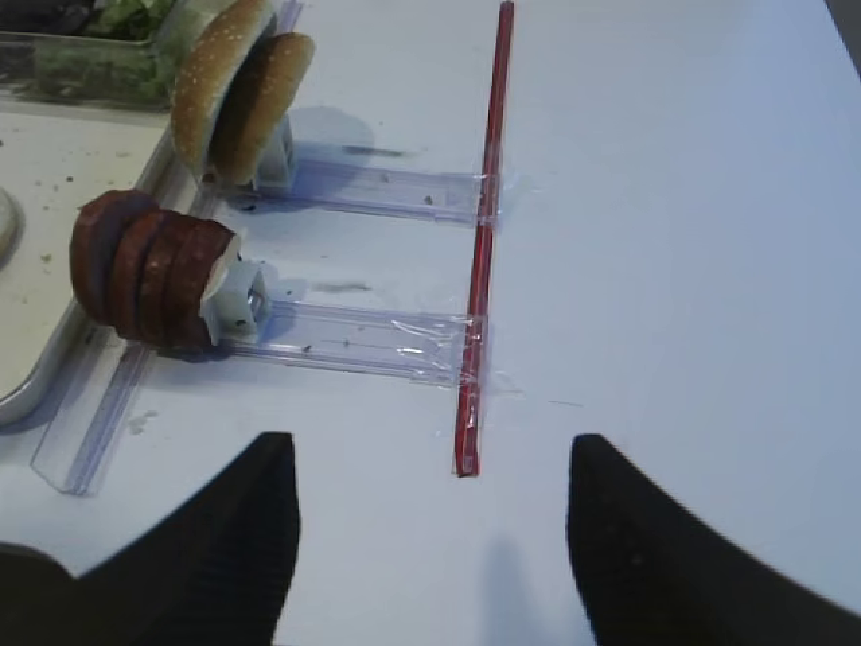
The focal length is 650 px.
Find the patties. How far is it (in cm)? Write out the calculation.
Position in the image: (141, 269)
Opposite edges: (128, 339), (163, 209)
Span in the image = √((163 − 128)² + (339 − 209)²) = 135 px
Physical span ≈ 6.2 cm
Depth = focal length × physical span / span in the image = 650 × 6.2 / 135 = 29.9 cm
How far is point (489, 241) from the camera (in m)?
0.385
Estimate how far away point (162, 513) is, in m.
0.286
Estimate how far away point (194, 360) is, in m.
0.331
